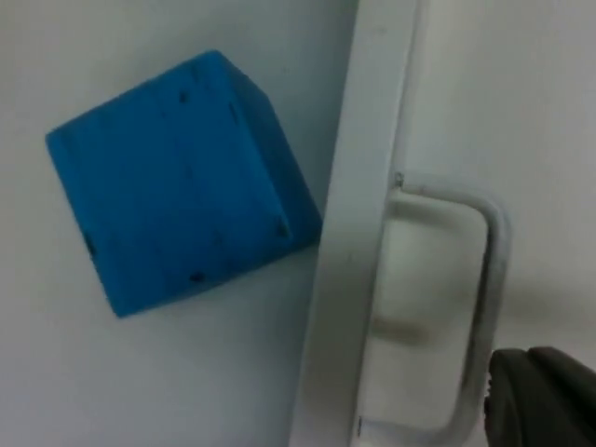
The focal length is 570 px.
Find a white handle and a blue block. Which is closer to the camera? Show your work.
White handle: pixel (489, 280), depth ≈ 16.8 cm
Blue block: pixel (178, 224), depth ≈ 14.5 cm
Depths: 14.5 < 16.8
Answer: blue block
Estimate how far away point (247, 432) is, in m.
0.190
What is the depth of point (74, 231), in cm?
21.5
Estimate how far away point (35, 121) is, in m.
0.222
